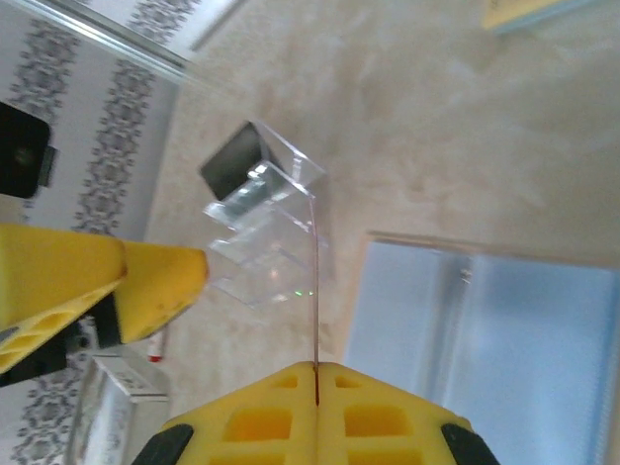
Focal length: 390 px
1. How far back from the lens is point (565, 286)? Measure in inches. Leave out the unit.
6.3
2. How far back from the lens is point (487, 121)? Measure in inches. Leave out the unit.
8.4
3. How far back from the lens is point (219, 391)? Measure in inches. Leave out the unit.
14.4
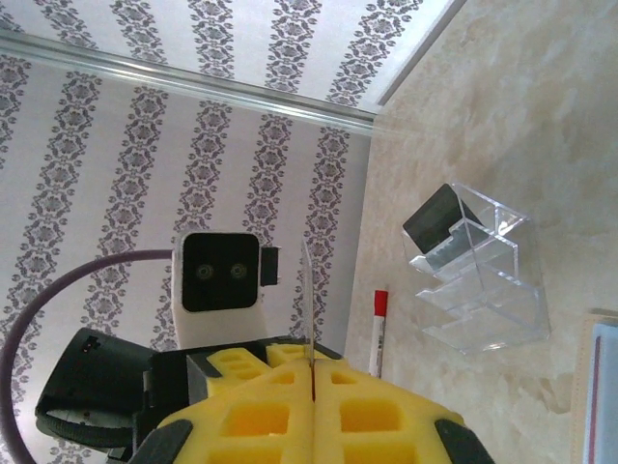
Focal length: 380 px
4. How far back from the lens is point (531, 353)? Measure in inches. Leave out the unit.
10.8
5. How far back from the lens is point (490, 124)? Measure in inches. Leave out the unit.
14.8
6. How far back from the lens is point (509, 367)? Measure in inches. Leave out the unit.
11.5
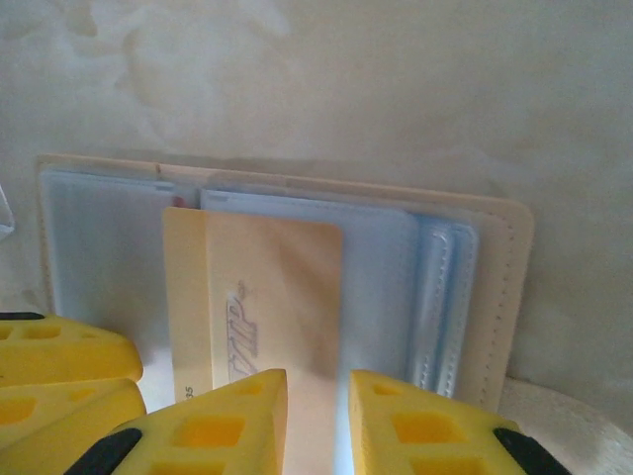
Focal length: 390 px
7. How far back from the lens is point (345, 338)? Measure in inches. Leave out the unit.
3.7
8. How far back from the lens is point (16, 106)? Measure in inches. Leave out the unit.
5.8
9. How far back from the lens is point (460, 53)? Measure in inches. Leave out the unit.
3.2
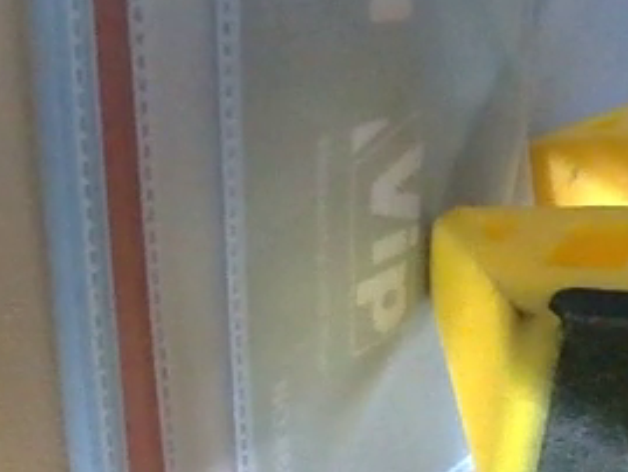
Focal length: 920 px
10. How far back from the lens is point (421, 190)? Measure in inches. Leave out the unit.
5.0
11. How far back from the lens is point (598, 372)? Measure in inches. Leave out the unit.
3.6
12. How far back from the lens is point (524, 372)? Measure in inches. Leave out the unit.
3.8
